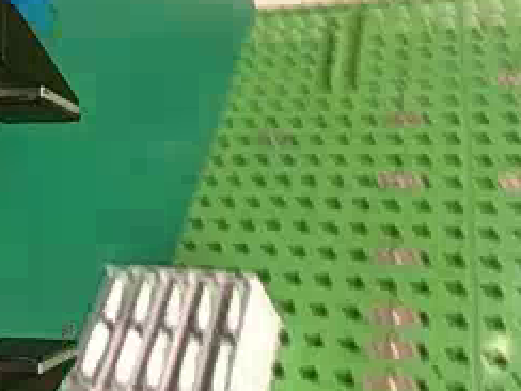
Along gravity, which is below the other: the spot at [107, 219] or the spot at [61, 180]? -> spot at [107, 219]
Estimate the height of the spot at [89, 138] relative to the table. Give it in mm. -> 284
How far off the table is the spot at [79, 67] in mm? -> 351
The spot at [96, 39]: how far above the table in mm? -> 351
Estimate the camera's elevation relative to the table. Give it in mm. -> 655
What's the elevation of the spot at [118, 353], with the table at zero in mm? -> 150
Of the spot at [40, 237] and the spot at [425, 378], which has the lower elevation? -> spot at [425, 378]
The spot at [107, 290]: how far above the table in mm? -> 156
